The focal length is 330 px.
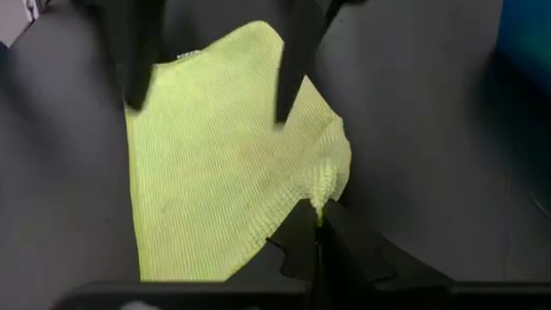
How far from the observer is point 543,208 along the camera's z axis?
169 millimetres

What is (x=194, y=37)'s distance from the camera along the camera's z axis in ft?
1.133

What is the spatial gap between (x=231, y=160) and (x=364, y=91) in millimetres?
112

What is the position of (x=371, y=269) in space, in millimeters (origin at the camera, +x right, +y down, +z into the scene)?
(18, 21, 61)

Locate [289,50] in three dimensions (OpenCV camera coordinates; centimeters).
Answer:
(0.5, -3.8, 12.2)

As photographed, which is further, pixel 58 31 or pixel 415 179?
pixel 58 31

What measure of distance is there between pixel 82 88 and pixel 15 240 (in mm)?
161

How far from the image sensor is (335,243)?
0.078 metres

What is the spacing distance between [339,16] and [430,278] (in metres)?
0.300

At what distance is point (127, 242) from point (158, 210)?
2.8 centimetres

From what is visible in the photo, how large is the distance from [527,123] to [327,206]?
0.592 ft

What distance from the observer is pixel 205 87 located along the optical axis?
0.897 ft

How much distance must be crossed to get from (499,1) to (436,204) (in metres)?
0.210

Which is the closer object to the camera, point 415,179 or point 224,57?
point 415,179

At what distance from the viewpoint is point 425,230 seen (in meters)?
0.177

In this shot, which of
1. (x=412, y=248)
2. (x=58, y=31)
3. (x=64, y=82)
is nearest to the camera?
(x=412, y=248)

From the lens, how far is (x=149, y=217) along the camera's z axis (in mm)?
215

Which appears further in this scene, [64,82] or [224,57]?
[64,82]

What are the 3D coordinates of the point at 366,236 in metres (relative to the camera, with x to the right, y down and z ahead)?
(0.021, 0.019, 0.075)

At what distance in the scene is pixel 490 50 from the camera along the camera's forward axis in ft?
0.802

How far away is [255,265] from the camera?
0.063m

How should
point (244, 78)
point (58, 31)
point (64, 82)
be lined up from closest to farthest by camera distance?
point (244, 78) → point (64, 82) → point (58, 31)

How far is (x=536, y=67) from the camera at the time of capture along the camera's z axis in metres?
0.211
